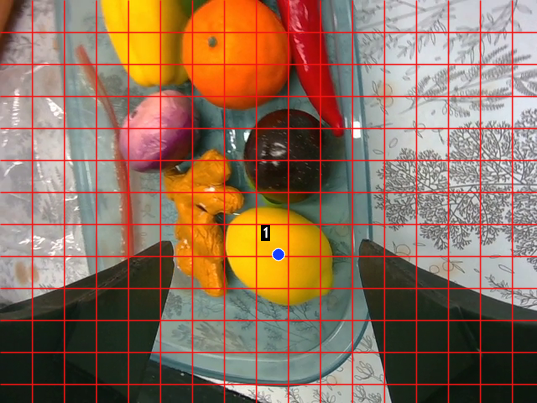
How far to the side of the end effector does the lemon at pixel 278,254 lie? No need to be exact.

right by 8 mm

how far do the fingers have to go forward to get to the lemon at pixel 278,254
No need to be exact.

33 mm

